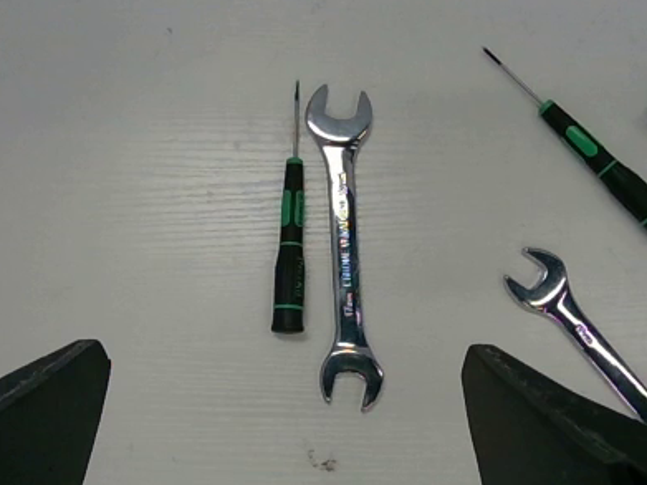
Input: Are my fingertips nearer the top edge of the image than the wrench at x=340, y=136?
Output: no
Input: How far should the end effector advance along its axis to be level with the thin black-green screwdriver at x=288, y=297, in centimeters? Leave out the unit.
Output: 13.0
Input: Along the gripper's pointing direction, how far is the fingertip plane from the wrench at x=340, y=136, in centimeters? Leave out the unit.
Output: 21.4
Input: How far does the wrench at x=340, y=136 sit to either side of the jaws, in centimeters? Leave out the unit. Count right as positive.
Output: 2.4
